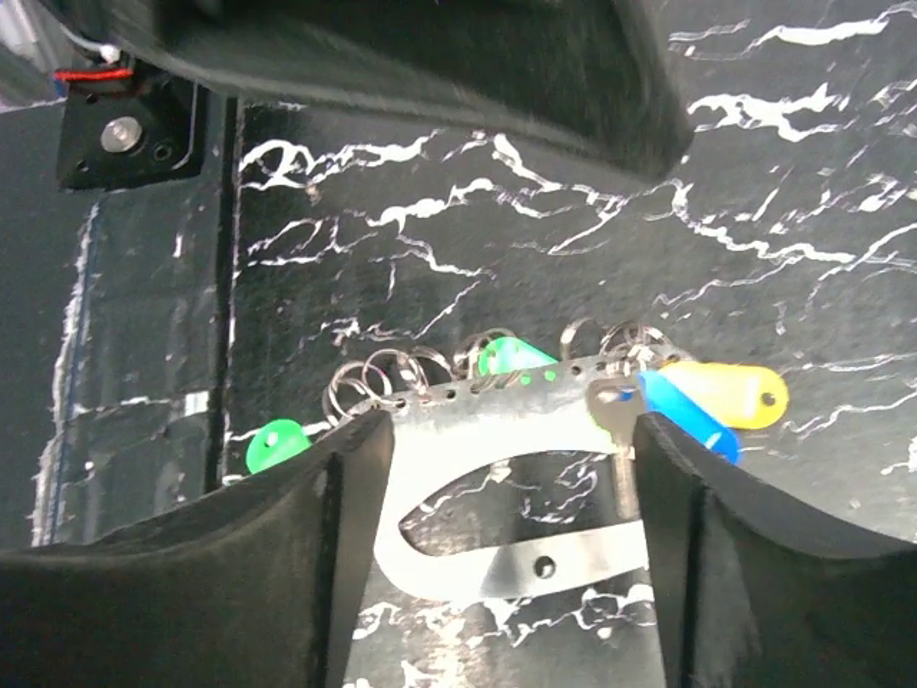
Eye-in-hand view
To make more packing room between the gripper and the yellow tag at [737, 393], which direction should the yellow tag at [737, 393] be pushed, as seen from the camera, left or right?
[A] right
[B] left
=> A
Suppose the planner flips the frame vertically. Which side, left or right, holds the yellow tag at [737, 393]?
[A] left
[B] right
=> B
